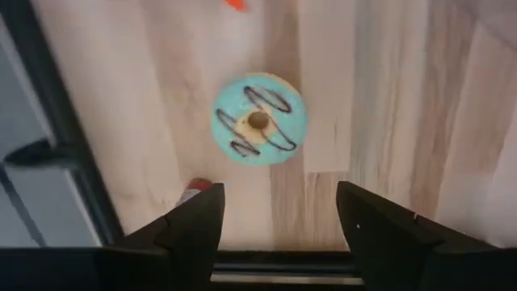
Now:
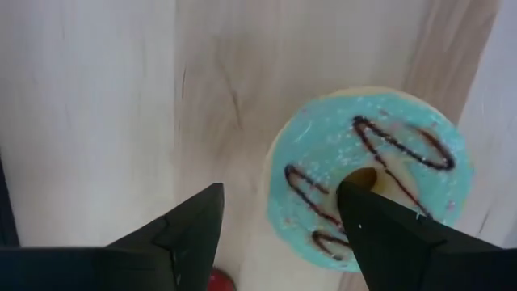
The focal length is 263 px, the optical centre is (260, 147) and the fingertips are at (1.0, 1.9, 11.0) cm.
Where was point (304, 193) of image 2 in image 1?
[225, 122]
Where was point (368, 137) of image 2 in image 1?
[251, 96]
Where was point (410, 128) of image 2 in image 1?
[268, 92]
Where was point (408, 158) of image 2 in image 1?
[271, 106]
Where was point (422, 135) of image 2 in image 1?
[275, 95]
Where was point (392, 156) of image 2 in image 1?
[265, 105]
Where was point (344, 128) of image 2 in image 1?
[241, 91]
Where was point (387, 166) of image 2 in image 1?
[264, 111]
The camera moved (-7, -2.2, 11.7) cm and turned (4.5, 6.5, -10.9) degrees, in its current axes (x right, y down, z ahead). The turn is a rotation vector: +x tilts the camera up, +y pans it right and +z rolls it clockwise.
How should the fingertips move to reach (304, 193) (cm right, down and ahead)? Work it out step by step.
Same point in image 1: (225, 122)
Lens distortion: small
Without the rotation = (225, 122) rotated by (-4.5, -6.5, 10.9) degrees = (198, 133)
Parallax in x = 198 - 304 = -106 px
Pixels from centre = 198 - 260 = -62 px
Depth = (focal length * move right - pixels from centre * move ahead) / parallax = (263 * (-7) - (-62) * 11.7) / (-106) = (-1841 - (-725.4)) / (-106) = -1115.6 / (-106) = 10.5 cm
Right of the camera = (x - centre x) * depth / focal length = (304 - 260) * 10.5 / 263 = 1.8 cm
Down from the camera = (y - centre y) * depth / focal length = (193 - 147) * 10.5 / 263 = 1.8 cm
Offset = (right, down, depth) - fingertips = (1.8, 1.8, 10.5) - (1.0, 1.9, 11.0) = (0.8, -0.1, -0.5) cm
Would the fingertips close on that exact spot? yes
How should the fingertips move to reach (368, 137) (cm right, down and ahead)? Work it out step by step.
Same point in image 1: (251, 96)
Lens distortion: small
Without the rotation = (251, 96) rotated by (-4.5, -6.5, 10.9) degrees = (229, 113)
Parallax in x = 229 - 368 = -139 px
Pixels from centre = 229 - 260 = -31 px
Depth = (focal length * move right - pixels from centre * move ahead) / parallax = (263 * (-7) - (-31) * 11.7) / (-139) = (-1841 - (-362.7)) / (-139) = -1478.3 / (-139) = 10.6 cm
Right of the camera = (x - centre x) * depth / focal length = (368 - 260) * 10.6 / 263 = 4.4 cm
Down from the camera = (y - centre y) * depth / focal length = (137 - 147) * 10.6 / 263 = -0.4 cm
Offset = (right, down, depth) - fingertips = (4.4, -0.4, 10.6) - (1.0, 1.9, 11.0) = (3.4, -2.3, -0.4) cm
Would the fingertips close on that exact spot? no
